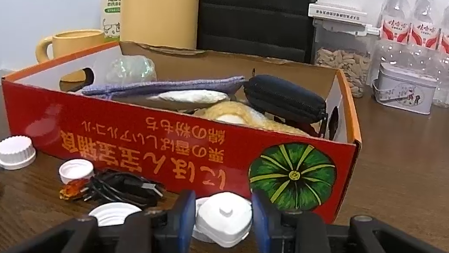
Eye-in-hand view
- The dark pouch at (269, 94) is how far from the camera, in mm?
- I'd say 254mm.
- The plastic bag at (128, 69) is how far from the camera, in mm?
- I'd say 402mm.
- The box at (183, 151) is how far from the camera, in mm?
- I'd say 226mm.
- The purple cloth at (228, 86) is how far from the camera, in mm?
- I'd say 272mm.
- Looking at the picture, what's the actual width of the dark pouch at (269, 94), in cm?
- My estimate is 2.9cm.
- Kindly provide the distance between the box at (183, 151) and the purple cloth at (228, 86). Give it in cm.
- Roughly 7.6cm.
